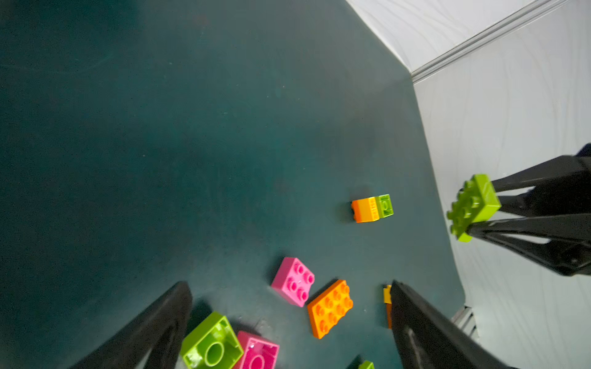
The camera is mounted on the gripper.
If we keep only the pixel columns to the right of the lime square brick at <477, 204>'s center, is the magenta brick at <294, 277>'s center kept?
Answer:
no
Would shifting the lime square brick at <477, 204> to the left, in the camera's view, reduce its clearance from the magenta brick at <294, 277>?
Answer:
yes
